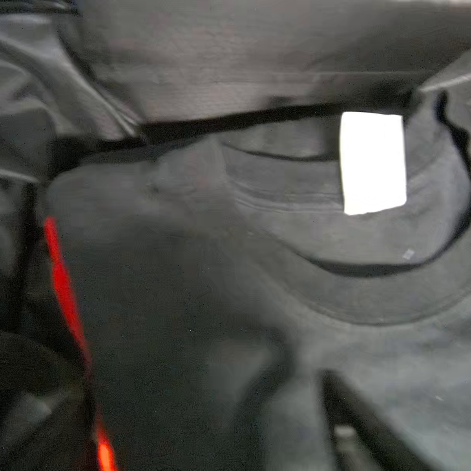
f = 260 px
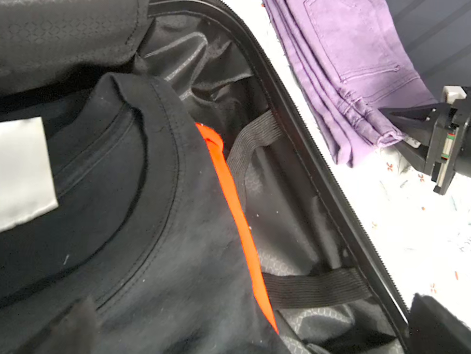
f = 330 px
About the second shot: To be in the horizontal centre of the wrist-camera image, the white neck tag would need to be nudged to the right.
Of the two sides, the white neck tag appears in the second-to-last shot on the right.
